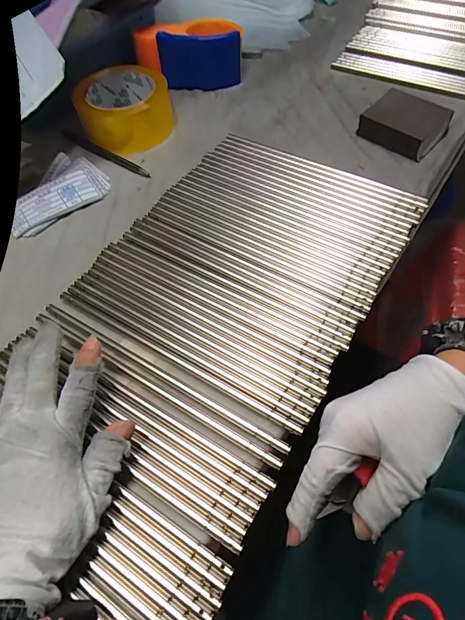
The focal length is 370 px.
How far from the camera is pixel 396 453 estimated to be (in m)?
0.20

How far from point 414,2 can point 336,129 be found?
0.993 feet

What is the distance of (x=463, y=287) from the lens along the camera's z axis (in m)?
0.61

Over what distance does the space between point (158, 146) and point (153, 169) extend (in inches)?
1.56

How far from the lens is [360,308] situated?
0.30 metres

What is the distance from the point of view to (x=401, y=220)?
0.35 meters

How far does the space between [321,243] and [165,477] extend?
23.5 cm

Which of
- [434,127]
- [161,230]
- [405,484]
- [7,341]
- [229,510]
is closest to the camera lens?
[405,484]

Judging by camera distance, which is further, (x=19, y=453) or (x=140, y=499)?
(x=140, y=499)

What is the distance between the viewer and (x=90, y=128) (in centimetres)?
41.4

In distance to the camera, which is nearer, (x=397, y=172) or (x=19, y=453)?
(x=19, y=453)

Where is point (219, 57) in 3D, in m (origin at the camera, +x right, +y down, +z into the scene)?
(-0.017, -0.315, 0.455)

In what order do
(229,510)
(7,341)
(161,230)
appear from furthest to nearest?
(161,230)
(7,341)
(229,510)

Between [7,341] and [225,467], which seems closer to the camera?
[225,467]

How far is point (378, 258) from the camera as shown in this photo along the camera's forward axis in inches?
12.83

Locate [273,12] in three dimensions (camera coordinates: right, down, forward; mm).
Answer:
(62, -451, 554)

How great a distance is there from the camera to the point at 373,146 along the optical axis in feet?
1.34

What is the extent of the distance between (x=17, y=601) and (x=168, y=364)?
15.6 cm

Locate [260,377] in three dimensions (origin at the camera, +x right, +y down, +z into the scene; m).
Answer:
(0.021, 0.050, 0.275)

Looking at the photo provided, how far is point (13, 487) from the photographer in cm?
20.4

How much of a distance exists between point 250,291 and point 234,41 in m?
0.34

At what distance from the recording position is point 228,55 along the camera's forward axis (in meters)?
0.46

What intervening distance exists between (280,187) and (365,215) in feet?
0.29
